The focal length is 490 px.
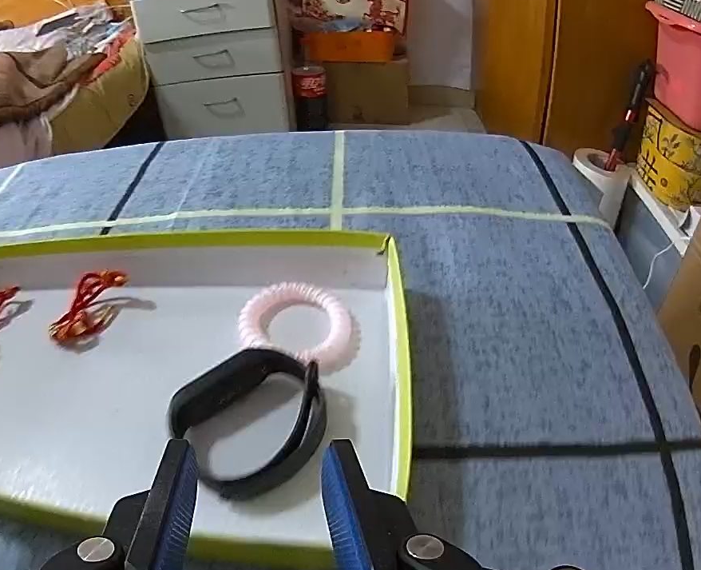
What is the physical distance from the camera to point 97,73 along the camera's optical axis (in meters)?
1.058

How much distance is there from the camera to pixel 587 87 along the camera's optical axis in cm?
88.9

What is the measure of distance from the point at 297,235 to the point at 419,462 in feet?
0.397

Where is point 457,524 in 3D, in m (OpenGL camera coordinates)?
(0.042, -0.084, -0.161)

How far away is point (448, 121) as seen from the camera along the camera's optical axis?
1637 millimetres

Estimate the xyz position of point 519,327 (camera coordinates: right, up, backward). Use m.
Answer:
(0.084, -0.019, -0.234)

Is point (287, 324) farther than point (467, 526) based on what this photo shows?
Yes

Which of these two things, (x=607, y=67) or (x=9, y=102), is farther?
(x=607, y=67)

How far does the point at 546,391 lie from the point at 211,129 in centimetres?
135.6

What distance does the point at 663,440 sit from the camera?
18.3 cm

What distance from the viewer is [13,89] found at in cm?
80.9

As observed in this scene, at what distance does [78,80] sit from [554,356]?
1.222 metres

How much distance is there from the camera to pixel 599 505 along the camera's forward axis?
16.3 cm

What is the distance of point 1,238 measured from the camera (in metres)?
0.304

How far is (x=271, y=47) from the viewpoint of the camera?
3.968 feet

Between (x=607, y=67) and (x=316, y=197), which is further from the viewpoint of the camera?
(x=607, y=67)

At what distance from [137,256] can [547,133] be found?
972 mm

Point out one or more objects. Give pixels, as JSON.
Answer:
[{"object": "black band", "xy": [259, 428]}, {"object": "tray", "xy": [398, 372]}]
